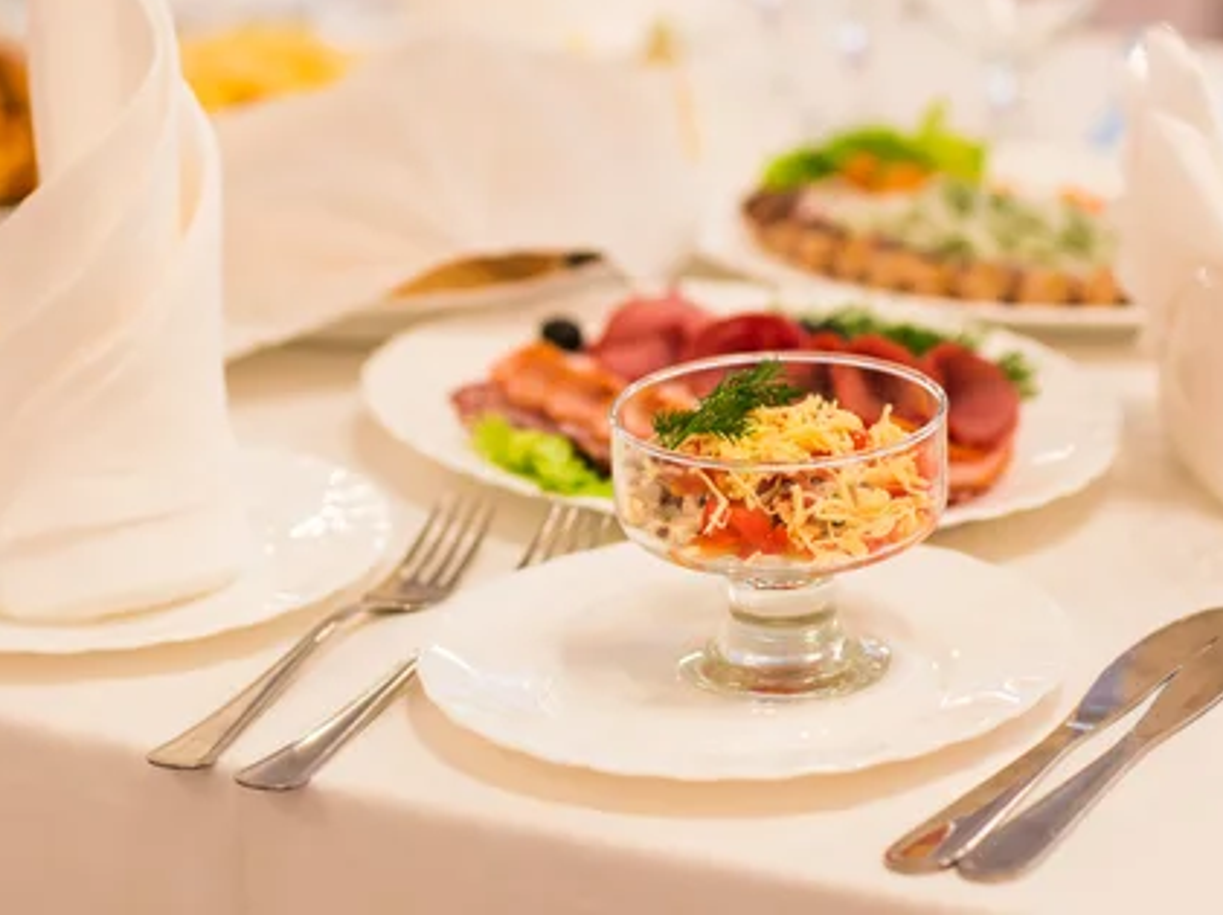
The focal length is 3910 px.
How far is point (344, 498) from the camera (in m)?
1.283
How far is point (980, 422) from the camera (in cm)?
128.6
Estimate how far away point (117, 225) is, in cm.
119.3
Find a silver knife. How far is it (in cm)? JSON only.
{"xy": [1058, 742], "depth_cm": 110.0}
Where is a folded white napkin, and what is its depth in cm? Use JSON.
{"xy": [94, 320], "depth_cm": 119.9}
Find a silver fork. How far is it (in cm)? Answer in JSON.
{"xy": [396, 681], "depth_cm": 115.3}
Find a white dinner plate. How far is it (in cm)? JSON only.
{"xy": [483, 341], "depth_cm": 144.3}
